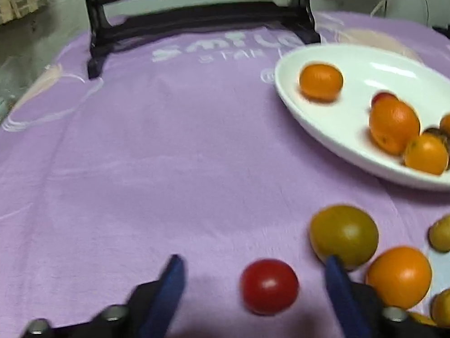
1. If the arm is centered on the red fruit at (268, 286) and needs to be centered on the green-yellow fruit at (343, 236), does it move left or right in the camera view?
right
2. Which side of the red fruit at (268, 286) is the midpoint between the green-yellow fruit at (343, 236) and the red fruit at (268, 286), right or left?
right
